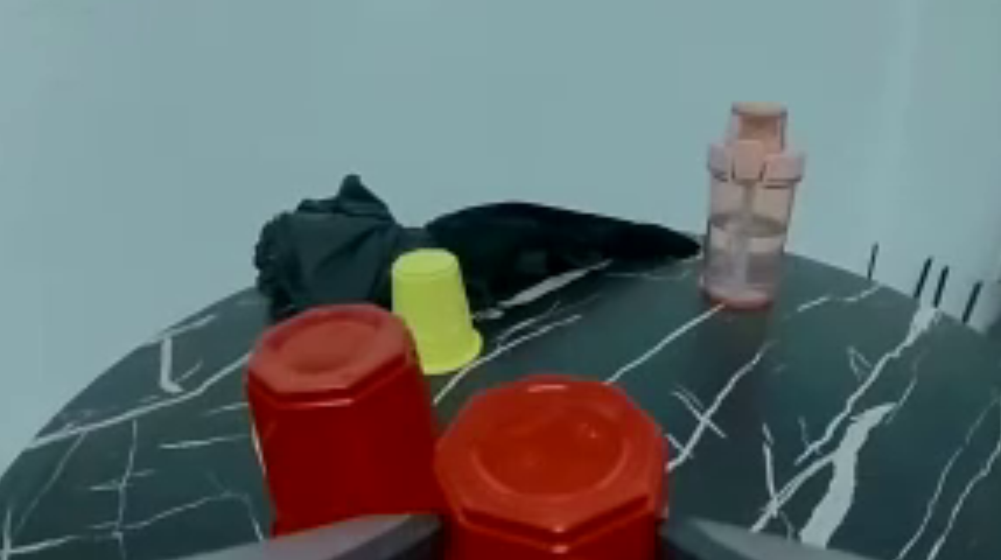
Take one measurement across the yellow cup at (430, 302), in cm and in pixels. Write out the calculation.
Actual size ≈ 8.9 cm
Opposite edges: (416, 253), (449, 368)
Size in pixels = sqrt((449 - 416)^2 + (368 - 253)^2) = 120 px
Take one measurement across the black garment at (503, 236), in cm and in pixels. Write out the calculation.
Actual size ≈ 43.8 cm
Opposite edges: (255, 249), (671, 228)
Size in pixels = sqrt((671 - 255)^2 + (249 - 228)^2) = 417 px
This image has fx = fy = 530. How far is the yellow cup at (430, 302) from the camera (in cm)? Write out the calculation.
Depth = focal length * actual size / size in pixels = 530 * 8.9 / 120 = 39.3 cm
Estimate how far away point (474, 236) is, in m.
0.494
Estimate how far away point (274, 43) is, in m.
0.620
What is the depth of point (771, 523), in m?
0.252
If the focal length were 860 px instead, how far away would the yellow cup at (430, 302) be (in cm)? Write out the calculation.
Depth = focal length * actual size / size in pixels = 860 * 8.9 / 120 = 63.8 cm
